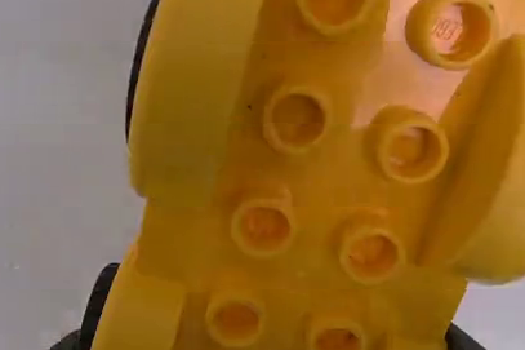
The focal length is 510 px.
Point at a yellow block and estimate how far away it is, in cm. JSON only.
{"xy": [368, 125], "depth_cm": 6.7}
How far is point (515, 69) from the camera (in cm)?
6.2
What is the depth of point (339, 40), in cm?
6.4
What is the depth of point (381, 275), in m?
0.070
